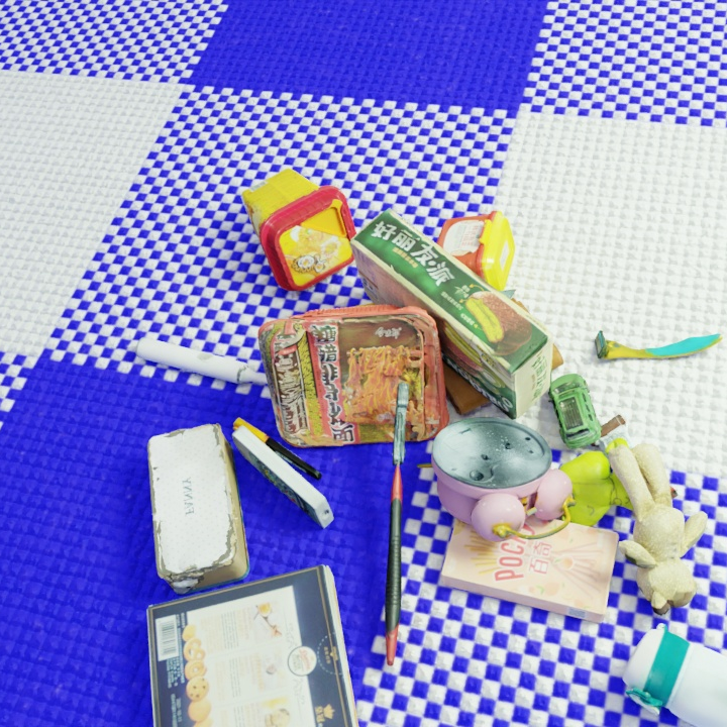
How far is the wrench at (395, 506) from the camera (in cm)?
90.7
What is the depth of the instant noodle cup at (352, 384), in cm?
98.4
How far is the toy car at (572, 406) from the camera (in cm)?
96.8
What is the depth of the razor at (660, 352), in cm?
100.8
